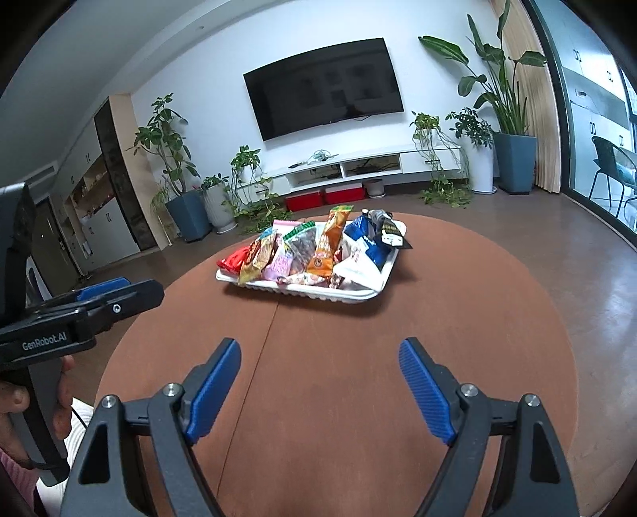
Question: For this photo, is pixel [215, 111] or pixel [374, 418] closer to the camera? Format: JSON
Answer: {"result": "pixel [374, 418]"}

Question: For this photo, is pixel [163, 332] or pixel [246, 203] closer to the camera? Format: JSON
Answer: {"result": "pixel [163, 332]"}

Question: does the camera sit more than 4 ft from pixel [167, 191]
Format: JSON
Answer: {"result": true}

